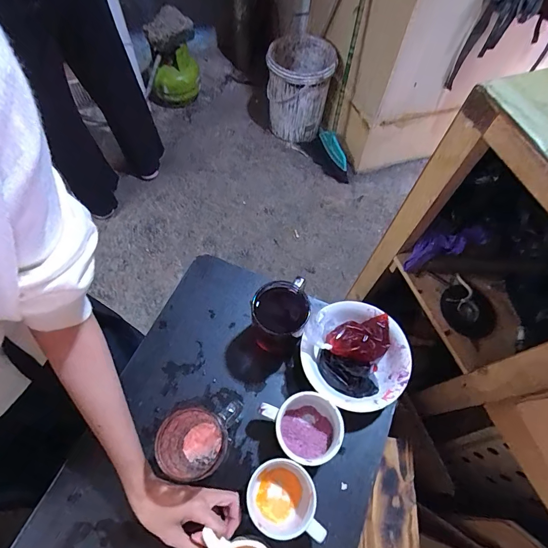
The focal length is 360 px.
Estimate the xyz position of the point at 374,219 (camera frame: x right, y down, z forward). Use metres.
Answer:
(0.418, -0.227, 1.481)

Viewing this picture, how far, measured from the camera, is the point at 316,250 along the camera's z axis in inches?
56.85

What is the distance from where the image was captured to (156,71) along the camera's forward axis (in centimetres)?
159.2

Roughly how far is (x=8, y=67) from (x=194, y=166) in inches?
58.09

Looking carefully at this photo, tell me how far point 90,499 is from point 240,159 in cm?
140.0

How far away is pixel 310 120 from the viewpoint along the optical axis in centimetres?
151.4

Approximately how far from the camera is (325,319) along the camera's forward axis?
0.541 m

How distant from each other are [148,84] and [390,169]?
3.887ft

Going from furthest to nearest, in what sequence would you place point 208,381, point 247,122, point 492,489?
point 247,122
point 492,489
point 208,381

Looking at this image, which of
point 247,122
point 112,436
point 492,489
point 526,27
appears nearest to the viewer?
point 112,436

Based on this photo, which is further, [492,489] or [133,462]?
[492,489]

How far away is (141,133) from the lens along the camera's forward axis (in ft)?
4.652

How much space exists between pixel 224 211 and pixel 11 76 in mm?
1297

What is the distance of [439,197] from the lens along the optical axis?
558 millimetres

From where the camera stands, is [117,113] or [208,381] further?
[117,113]

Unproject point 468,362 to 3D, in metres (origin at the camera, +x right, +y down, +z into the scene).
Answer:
(0.328, 0.150, 0.602)

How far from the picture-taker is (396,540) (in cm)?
55.0

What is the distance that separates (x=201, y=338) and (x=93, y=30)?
46.33 inches

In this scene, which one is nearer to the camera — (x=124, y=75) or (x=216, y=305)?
(x=216, y=305)

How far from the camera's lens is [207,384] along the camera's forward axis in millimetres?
539

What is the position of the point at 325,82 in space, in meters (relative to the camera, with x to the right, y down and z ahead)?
(0.199, -0.742, 1.388)

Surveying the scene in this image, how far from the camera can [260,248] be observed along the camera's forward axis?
1.442 m

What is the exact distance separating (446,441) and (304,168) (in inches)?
46.93
